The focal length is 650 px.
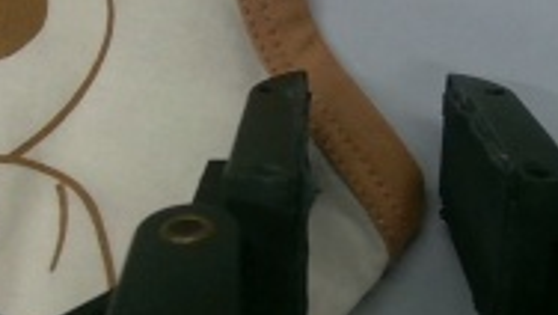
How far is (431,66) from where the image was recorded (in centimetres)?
11.6

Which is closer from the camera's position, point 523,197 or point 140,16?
point 523,197

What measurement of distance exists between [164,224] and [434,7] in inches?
2.82

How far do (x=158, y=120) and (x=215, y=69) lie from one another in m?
0.01

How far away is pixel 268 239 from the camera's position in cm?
7.3

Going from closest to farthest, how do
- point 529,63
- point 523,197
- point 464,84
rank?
point 523,197
point 464,84
point 529,63

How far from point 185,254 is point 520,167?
0.123ft

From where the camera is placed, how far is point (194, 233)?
0.07m

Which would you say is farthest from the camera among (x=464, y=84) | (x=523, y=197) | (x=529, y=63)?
(x=529, y=63)

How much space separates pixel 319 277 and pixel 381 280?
0.050ft

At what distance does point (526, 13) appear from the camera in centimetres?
11.6

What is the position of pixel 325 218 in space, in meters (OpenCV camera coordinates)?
(0.007, 0.009, 0.095)

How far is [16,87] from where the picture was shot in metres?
0.12

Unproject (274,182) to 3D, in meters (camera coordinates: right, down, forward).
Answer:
(0.000, 0.003, 0.072)

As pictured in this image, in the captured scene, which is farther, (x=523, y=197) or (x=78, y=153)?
(x=78, y=153)

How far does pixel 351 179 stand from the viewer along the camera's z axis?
0.307ft

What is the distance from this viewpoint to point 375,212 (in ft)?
0.30

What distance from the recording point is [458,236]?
8.7 centimetres

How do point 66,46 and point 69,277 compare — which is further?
point 66,46

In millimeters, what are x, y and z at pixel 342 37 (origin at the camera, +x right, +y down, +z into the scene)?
(12, -22, 114)

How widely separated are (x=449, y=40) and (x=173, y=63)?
52 millimetres

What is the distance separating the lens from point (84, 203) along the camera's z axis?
4.66 inches
